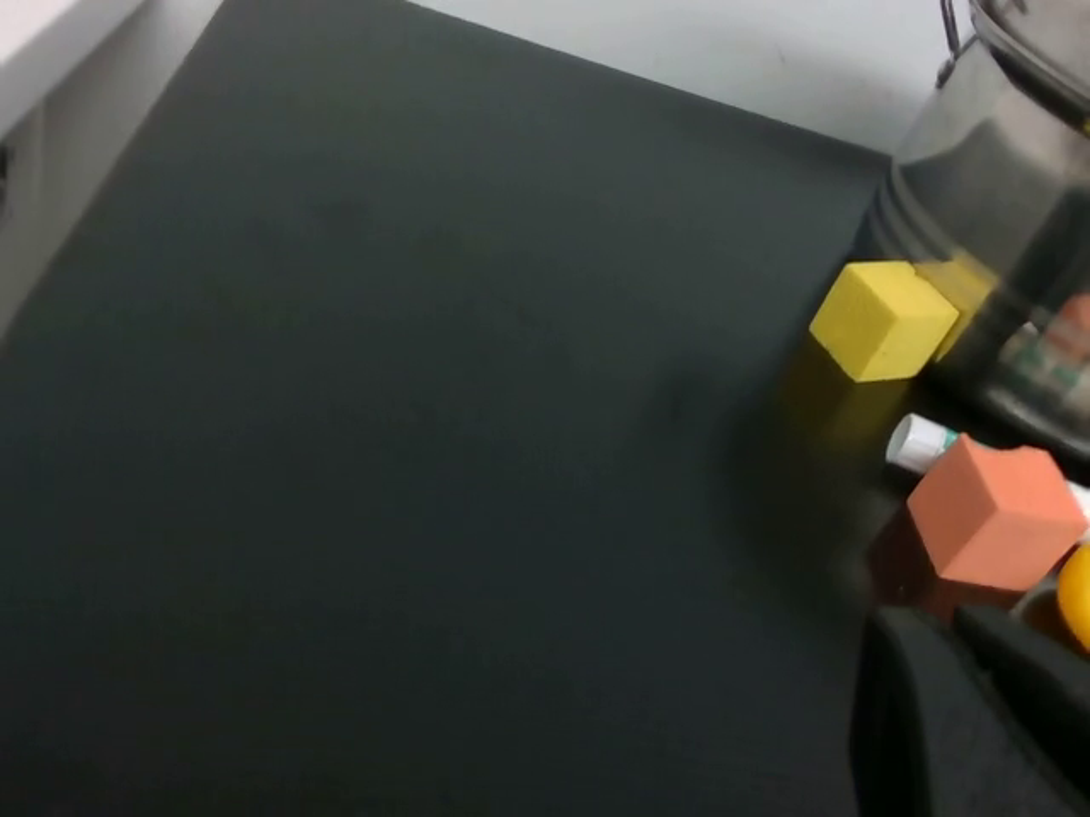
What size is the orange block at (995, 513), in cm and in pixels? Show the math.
Actual size: about 5.6 cm
Edge pixels: (938, 575), (1048, 457)
Size in pixels = sqrt((1048 - 938)^2 + (575 - 457)^2) = 161 px
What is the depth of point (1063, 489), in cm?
34.1
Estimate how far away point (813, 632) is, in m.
0.308
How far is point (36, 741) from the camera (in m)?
0.215
